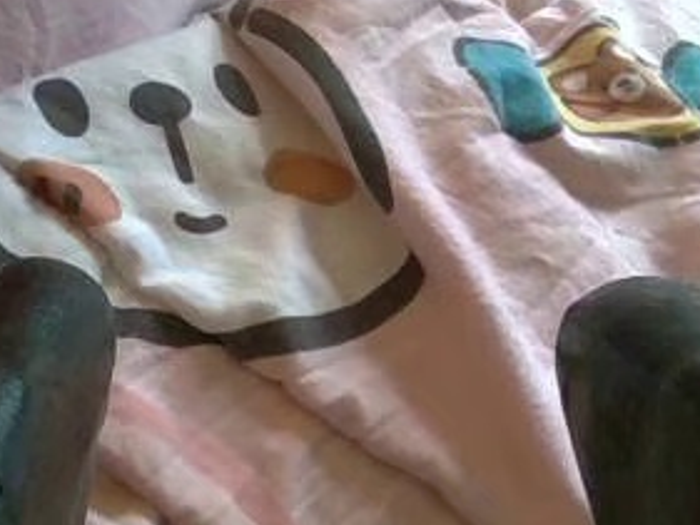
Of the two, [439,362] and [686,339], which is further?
[439,362]

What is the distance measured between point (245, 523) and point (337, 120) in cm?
12.9

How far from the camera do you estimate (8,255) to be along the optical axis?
0.868 ft

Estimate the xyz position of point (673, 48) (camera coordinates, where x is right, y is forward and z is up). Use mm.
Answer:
(133, 426, 88)

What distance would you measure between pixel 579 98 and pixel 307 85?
0.113 metres

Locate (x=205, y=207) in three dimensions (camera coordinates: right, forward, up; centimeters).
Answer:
(-4.5, 30.3, 1.7)

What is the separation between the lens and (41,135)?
290 millimetres

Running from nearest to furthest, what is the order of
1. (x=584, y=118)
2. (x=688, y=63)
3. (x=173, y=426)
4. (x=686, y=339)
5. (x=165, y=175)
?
(x=686, y=339) → (x=173, y=426) → (x=165, y=175) → (x=584, y=118) → (x=688, y=63)

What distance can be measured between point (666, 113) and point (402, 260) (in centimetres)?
13.3

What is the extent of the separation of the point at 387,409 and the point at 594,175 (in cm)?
12.2

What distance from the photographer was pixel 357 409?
0.931 ft

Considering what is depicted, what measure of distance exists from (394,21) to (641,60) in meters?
0.109

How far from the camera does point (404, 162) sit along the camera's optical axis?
0.316 metres

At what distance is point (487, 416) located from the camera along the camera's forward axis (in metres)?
0.288

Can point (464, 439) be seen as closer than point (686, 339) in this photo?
No

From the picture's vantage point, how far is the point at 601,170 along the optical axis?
35.4 cm

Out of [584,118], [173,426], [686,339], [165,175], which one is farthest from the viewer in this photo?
[584,118]

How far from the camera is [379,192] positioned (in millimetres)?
310

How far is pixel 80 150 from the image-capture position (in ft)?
0.962

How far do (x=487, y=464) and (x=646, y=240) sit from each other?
109 mm

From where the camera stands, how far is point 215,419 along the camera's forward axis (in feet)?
0.890

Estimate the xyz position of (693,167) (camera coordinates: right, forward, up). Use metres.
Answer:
(0.122, 0.369, 0.034)

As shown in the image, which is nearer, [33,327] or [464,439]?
[33,327]
